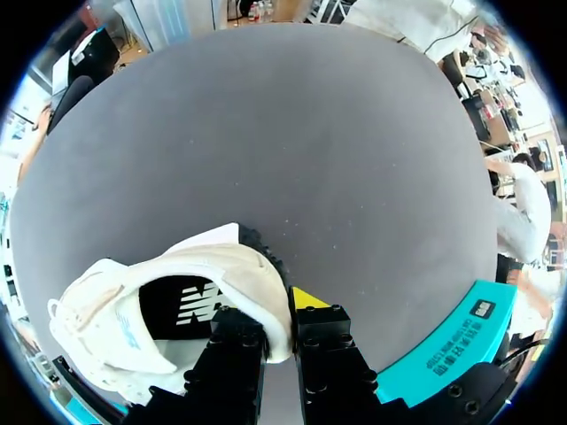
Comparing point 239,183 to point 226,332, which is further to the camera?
point 239,183

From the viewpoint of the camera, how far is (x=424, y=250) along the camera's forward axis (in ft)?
0.701

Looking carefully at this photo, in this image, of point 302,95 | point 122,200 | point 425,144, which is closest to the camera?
point 122,200

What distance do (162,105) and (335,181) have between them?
0.772 feet

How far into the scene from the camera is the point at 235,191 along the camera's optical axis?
181 millimetres

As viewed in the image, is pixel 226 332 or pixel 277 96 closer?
pixel 226 332

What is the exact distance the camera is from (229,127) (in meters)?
0.183

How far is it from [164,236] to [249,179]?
0.108 m

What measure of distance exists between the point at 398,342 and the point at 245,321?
274 millimetres

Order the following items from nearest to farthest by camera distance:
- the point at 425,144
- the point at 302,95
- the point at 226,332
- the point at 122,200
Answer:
the point at 226,332 → the point at 122,200 → the point at 302,95 → the point at 425,144

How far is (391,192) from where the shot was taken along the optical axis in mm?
208

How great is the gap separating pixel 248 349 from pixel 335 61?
13.86 inches

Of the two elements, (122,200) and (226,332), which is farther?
(122,200)

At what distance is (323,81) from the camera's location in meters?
0.205

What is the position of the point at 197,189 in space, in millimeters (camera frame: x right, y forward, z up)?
(-85, 175, 27)

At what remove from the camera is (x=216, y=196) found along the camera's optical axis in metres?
0.178

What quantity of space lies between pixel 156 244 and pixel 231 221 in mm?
88

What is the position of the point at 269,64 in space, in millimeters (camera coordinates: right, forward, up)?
(-16, 196, 211)

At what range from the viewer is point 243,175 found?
7.19 inches

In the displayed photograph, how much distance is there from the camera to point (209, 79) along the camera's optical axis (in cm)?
18.3

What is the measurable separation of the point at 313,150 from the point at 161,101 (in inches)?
8.15

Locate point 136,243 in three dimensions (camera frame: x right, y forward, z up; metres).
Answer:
(-0.160, 0.161, -0.030)

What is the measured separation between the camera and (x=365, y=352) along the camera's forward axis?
0.192 meters
